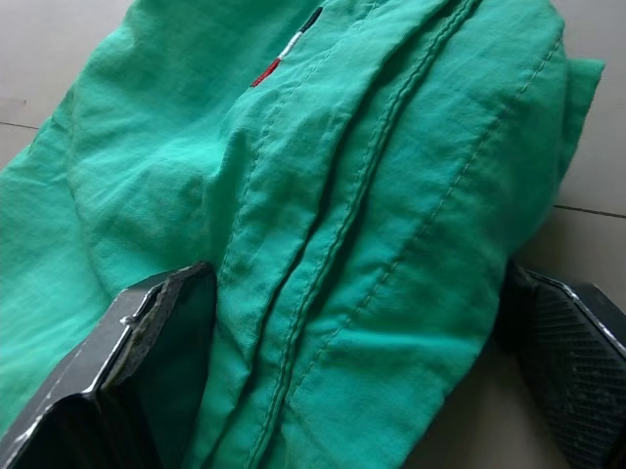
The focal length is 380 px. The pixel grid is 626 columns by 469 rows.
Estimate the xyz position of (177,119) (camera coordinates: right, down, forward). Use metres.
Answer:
(-0.050, -0.043, 0.142)

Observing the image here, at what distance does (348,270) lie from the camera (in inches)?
2.93

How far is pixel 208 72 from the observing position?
0.142 metres

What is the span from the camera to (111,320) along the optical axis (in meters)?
0.068

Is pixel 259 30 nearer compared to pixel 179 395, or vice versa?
pixel 179 395

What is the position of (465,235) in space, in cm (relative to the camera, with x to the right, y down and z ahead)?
(2.8, 0.0, 7.0)

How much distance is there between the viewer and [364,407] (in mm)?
70

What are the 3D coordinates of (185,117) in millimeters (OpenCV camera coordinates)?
(-48, -44, 142)

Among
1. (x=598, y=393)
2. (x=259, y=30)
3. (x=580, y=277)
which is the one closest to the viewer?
(x=598, y=393)

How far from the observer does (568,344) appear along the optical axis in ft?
0.224

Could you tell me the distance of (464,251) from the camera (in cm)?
7.0

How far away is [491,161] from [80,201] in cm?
11.7

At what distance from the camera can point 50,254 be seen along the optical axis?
13.1cm

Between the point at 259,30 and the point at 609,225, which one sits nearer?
the point at 609,225

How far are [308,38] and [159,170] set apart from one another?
5.4 cm

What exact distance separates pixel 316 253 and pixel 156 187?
0.054 metres

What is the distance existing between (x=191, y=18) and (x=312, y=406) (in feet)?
0.457

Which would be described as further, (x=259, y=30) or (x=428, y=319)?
(x=259, y=30)

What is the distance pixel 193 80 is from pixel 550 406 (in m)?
0.146

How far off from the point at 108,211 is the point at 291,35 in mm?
88

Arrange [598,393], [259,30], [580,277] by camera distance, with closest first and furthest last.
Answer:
[598,393]
[580,277]
[259,30]

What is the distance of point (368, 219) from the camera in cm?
7.5

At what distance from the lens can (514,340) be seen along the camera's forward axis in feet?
0.274
